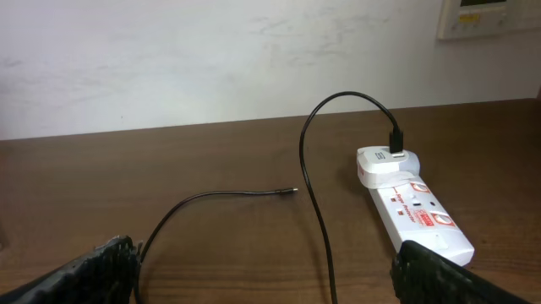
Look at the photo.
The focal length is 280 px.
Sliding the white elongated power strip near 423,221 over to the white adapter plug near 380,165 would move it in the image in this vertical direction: up.
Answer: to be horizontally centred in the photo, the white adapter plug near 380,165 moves left.
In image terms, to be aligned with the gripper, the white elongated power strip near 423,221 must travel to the left.
